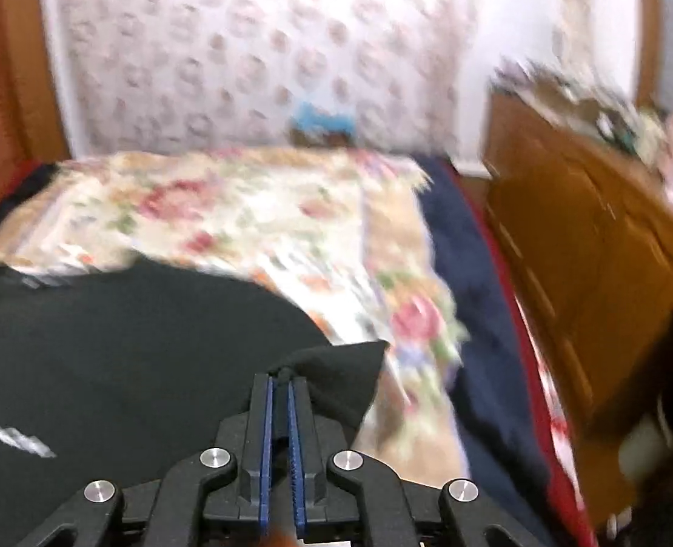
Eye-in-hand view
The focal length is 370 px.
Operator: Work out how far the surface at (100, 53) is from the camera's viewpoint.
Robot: ~152.3cm.
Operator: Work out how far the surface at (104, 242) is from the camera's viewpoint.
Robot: ~83.3cm.
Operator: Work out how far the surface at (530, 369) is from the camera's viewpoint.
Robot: ~58.9cm.
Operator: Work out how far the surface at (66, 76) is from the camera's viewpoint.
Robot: ~155.9cm.
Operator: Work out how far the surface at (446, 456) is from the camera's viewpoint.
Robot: ~46.2cm.
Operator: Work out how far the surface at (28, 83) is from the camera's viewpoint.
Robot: ~128.6cm.
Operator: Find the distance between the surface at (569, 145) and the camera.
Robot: ~112.1cm.
